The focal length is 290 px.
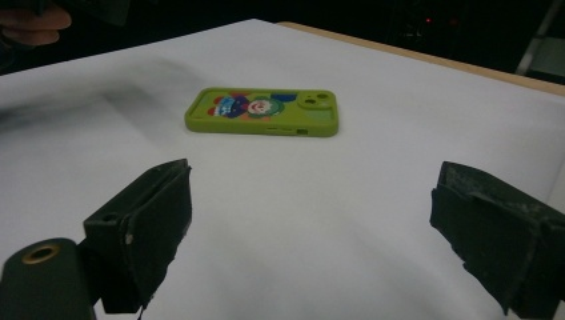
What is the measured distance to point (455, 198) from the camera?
3.16 inches

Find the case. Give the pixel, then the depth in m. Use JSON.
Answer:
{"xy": [263, 111], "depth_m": 0.292}

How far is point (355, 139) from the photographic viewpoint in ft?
0.882

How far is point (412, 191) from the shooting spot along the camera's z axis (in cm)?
21.5

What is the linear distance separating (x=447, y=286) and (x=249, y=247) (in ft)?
0.372

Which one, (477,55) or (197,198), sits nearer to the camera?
(197,198)

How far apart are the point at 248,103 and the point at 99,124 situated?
157 millimetres

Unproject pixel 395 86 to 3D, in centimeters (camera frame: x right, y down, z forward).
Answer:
(14.1, -9.1, 35.9)

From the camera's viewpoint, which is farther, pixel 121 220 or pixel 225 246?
pixel 225 246

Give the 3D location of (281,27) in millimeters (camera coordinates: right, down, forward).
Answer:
(0, -267, 585)

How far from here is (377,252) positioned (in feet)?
0.573

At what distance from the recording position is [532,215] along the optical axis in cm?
6.1

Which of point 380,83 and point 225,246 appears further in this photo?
point 380,83

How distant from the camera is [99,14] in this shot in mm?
220

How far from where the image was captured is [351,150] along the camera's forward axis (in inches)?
10.10

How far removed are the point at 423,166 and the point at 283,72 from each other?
23.3 centimetres

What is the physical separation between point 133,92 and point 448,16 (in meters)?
1.788

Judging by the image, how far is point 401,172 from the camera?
23.1 centimetres
